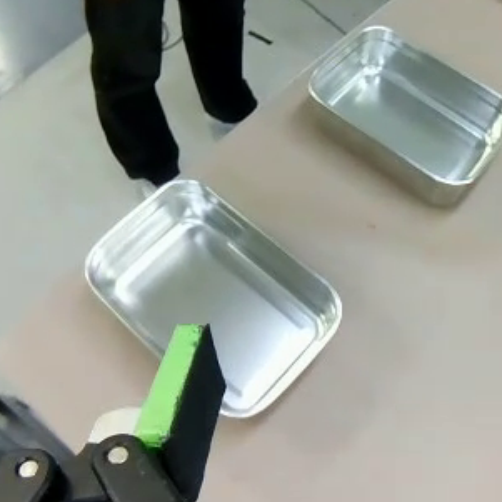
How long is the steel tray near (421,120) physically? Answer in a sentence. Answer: It's about 7.4in long.
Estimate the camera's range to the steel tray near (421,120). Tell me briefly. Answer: Somewhere near 24.1in.
